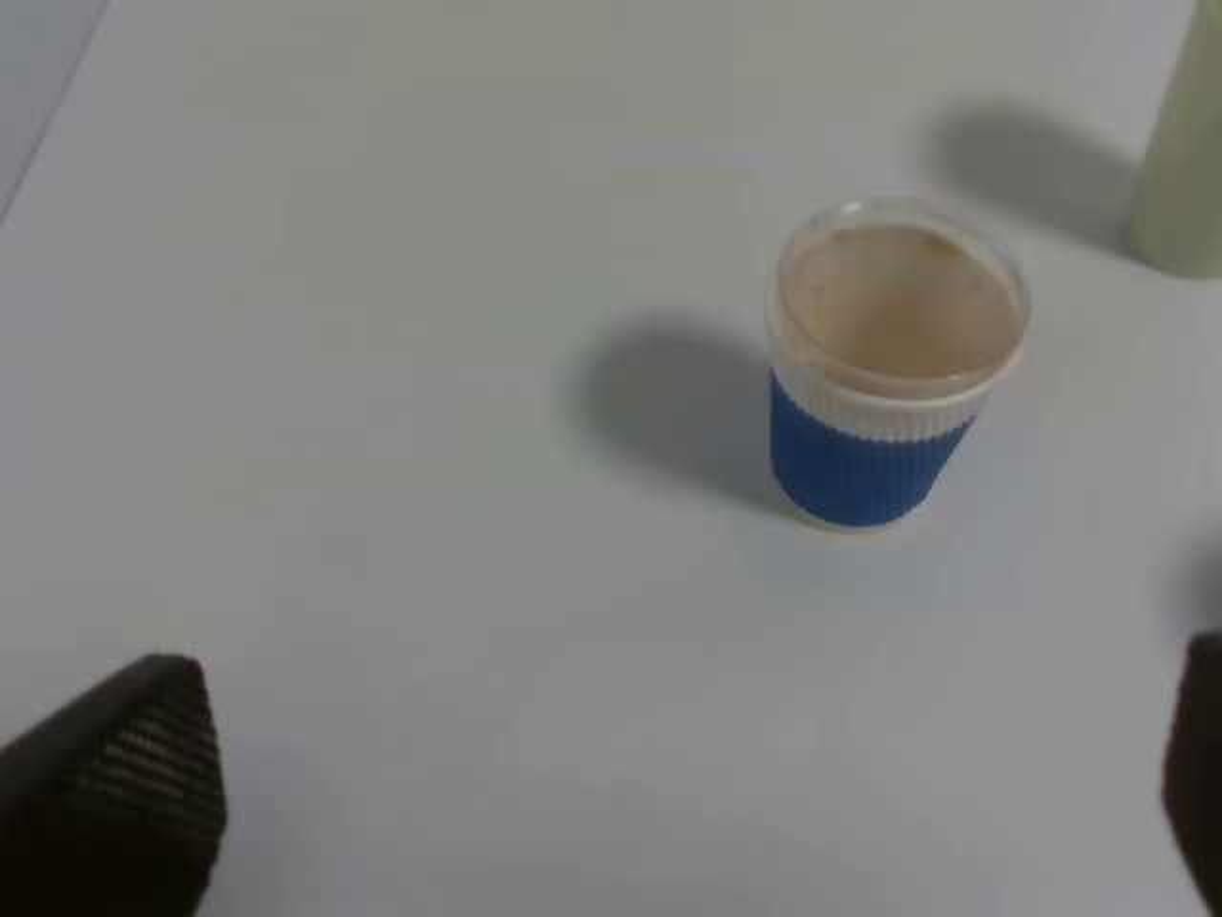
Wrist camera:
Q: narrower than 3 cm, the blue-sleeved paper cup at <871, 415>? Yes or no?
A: no
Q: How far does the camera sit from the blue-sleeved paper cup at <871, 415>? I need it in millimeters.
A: 338
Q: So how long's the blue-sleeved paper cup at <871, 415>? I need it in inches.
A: 4.2
